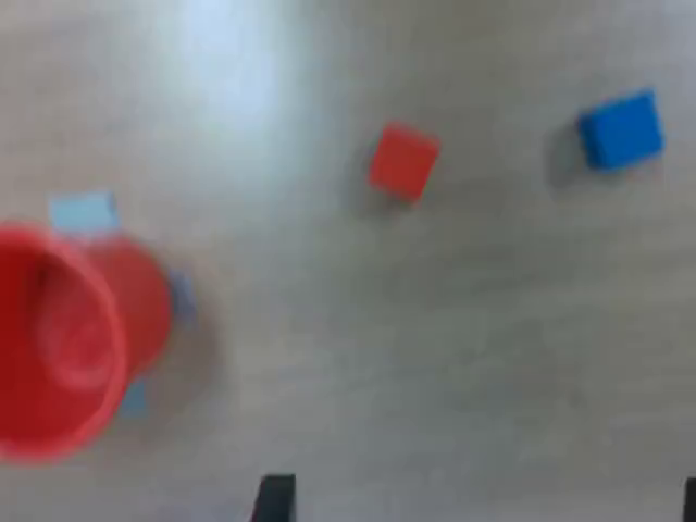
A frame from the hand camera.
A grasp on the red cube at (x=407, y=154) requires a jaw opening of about 2.4 cm.
